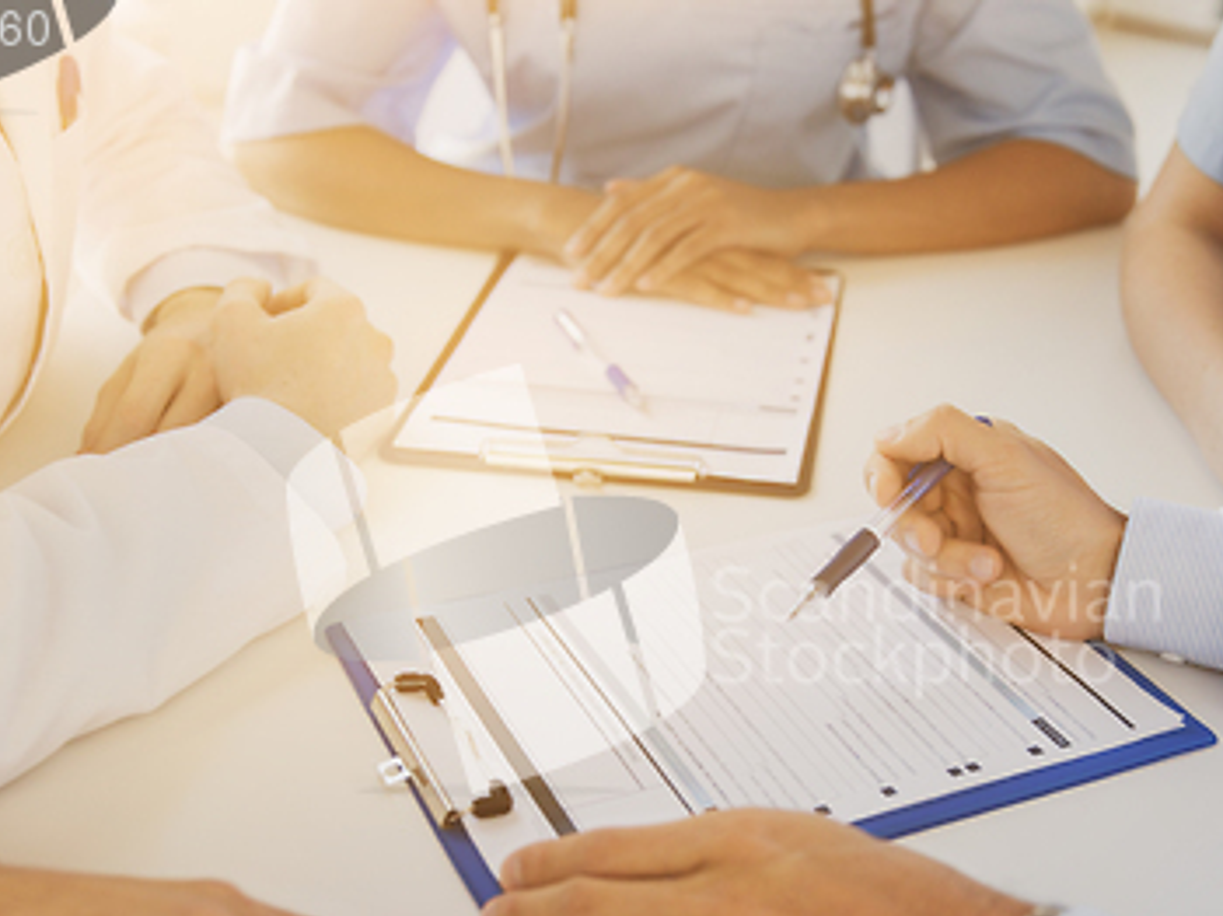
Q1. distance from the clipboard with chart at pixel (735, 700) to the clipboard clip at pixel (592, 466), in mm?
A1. Close to 183 millimeters.

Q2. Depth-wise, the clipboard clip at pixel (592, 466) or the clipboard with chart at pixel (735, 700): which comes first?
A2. The clipboard with chart is nearer.

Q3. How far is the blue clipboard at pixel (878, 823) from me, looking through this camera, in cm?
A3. It's roughly 61.8 centimeters from the lens.

